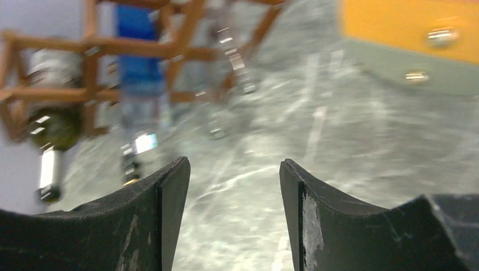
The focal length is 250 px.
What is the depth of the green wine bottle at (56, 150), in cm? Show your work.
Physical span: about 14.0 cm
Edge pixels: (53, 105), (60, 197)
Span in pixels = sqrt((60 - 53)^2 + (197 - 105)^2) = 92 px
Depth = focal length * physical span / span in pixels = 250 * 14.0 / 92 = 38.0 cm
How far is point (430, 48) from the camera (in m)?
0.282
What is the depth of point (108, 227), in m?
0.063
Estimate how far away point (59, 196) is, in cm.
33.7
